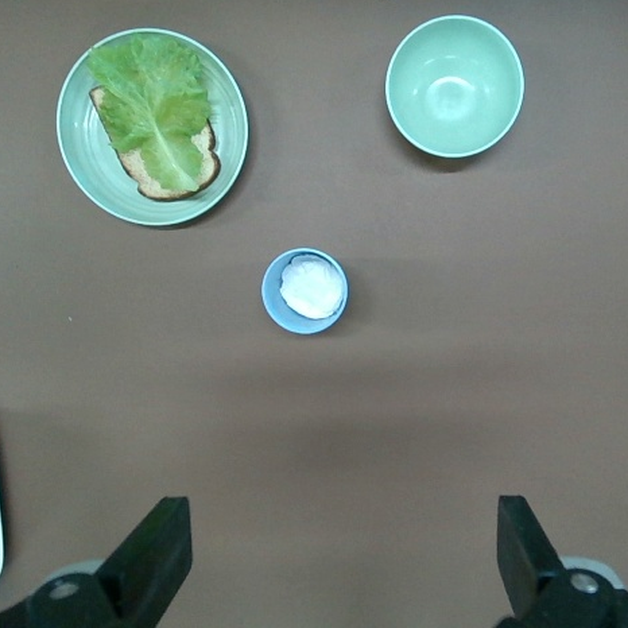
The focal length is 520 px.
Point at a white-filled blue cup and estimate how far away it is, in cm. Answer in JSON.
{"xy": [291, 321], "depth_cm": 51.9}
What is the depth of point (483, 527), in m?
0.614
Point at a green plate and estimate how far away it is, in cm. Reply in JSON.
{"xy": [92, 162], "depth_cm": 55.5}
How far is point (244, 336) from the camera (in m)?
0.591
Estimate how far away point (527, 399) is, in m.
0.597
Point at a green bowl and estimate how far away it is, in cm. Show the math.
Position in the image: (453, 74)
Edges: (454, 15), (454, 157)
Span in pixels = 157 - 15 = 142 px
Physical span ≈ 13.4 cm
Distance = focal length · physical span / span in pixels = 520 · 13.4 / 142 = 49.1 cm
